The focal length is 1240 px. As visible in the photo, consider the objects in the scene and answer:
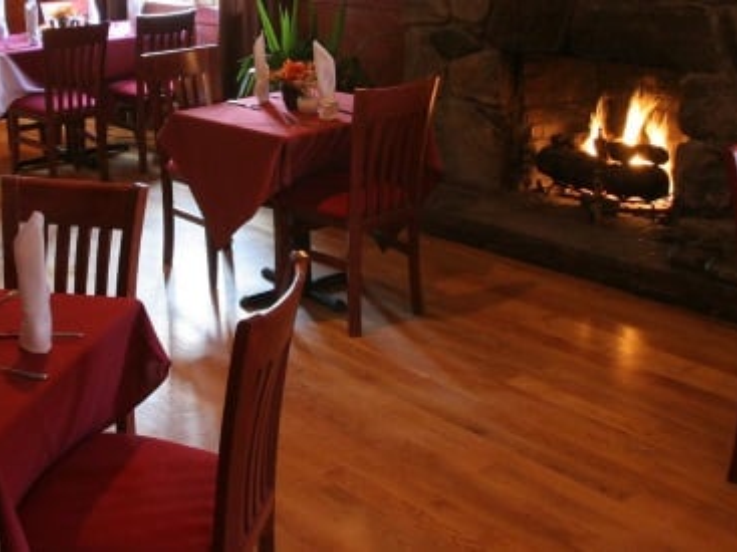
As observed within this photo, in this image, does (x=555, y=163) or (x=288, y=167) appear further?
(x=555, y=163)

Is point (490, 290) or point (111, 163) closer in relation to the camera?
point (490, 290)

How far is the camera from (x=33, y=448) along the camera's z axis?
2002 mm

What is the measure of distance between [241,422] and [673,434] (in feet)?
6.08

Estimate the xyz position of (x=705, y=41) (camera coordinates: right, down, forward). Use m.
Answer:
(1.16, -0.81, 4.41)

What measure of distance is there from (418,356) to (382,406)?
41 centimetres

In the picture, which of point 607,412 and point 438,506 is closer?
point 438,506

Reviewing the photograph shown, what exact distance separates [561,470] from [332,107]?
1.60 meters

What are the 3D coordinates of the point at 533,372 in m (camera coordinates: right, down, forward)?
(0.50, 0.29, 3.85)

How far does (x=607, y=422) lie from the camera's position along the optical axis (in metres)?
3.50

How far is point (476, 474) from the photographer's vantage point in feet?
10.5

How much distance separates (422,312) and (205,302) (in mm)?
779

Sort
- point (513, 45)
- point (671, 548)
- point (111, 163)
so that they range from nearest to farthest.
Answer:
point (671, 548)
point (513, 45)
point (111, 163)

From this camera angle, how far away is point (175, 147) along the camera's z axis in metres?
4.38

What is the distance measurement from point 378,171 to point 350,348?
22.8 inches

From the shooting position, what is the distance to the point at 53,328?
2.28 meters

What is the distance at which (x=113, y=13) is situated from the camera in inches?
304

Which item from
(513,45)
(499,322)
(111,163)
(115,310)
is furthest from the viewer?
(111,163)

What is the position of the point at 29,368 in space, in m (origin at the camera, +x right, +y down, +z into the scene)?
(-0.59, 0.16, 2.11)

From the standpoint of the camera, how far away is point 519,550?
9.32ft

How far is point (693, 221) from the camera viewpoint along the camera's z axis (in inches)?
182

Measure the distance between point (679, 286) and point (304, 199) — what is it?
134cm

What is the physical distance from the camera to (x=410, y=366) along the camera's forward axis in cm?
388
